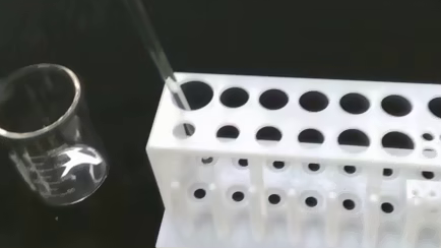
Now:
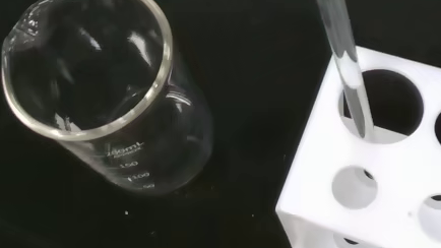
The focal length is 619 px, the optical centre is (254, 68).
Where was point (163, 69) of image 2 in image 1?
[76, 95]
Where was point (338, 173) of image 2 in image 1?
[175, 127]
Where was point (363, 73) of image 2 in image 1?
[181, 85]
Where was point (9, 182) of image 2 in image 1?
out of view
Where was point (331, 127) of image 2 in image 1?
[169, 110]
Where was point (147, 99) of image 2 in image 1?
[69, 110]
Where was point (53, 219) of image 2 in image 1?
[2, 233]
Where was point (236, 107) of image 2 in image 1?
[118, 147]
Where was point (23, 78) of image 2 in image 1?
out of view
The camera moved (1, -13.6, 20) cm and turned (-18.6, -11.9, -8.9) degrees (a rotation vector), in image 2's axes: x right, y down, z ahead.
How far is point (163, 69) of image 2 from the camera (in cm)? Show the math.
In image 1: (76, 95)
Lens distortion: small
With the camera's turn undone = (76, 95) rotated by (18.6, 11.9, 8.9) degrees = (219, -126)
Shift in y = -126 − 69 = -195 px
Pixels from centre = -126 − 68 = -194 px
Depth = (focal length × move down − pixels from centre × move ahead) / shift = (619 × (-13.6) − (-194) × 20) / (-195) = (-8418.4 − (-3880)) / (-195) = -4538.4 / (-195) = 23.3 cm
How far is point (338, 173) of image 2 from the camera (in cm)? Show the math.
In image 1: (175, 127)
Lens distortion: small
With the camera's turn undone = (175, 127) rotated by (18.6, 11.9, 8.9) degrees = (312, -79)
Shift in y = -79 − 173 = -252 px
Pixels from centre = -79 − 68 = -147 px
Depth = (focal length × move down − pixels from centre × move ahead) / shift = (619 × (-13.6) − (-147) × 20) / (-252) = (-8418.4 − (-2940)) / (-252) = -5478.4 / (-252) = 21.7 cm
